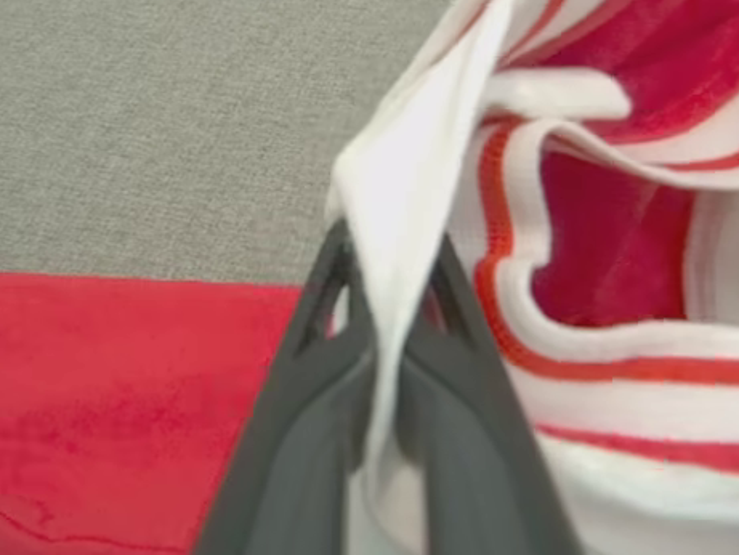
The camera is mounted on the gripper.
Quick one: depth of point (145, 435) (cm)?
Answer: 23.5 centimeters.
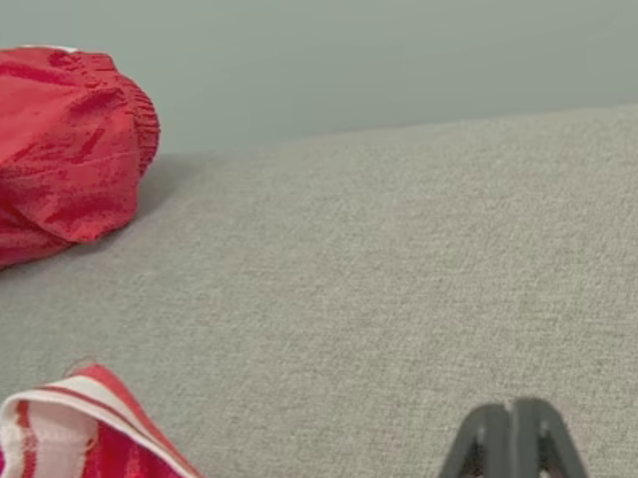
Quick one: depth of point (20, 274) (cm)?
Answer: 45.8 centimeters.
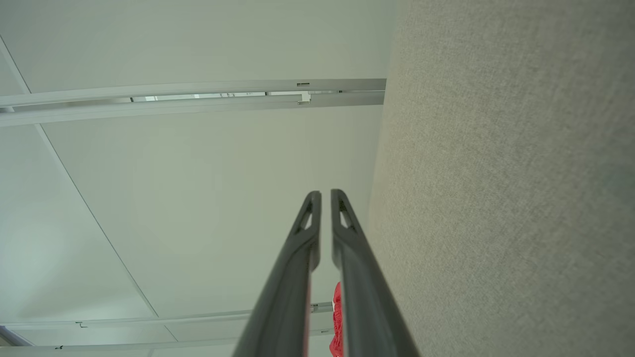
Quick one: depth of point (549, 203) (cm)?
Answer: 12.1 centimeters.
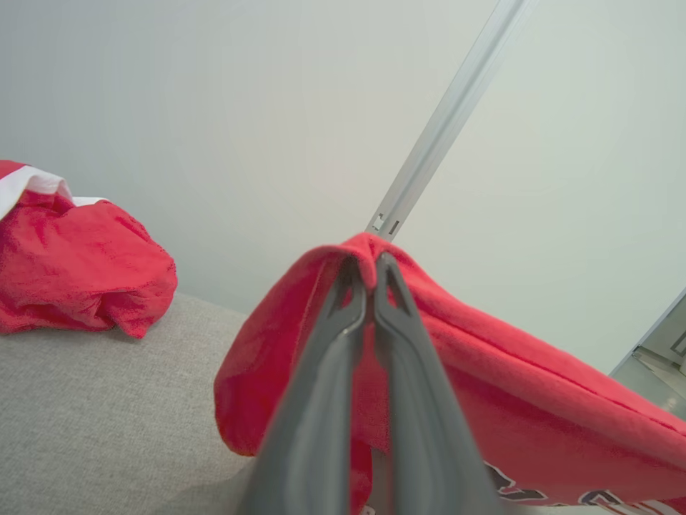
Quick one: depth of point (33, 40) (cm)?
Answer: 46.1 centimeters.
